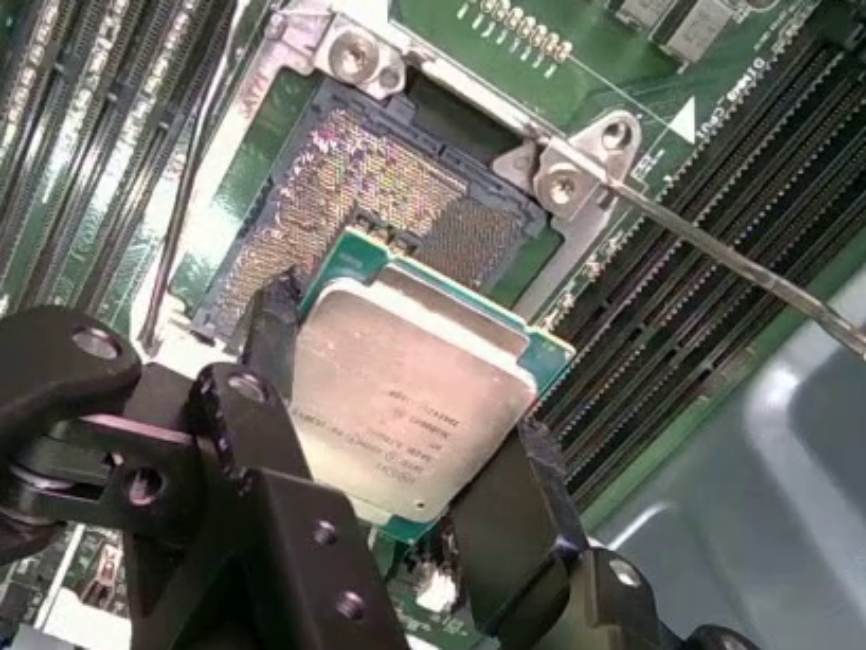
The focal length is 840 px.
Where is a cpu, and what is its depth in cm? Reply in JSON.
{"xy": [424, 373], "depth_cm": 14.2}
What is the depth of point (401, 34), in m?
0.146
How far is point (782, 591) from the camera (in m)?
0.162
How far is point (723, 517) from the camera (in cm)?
18.3
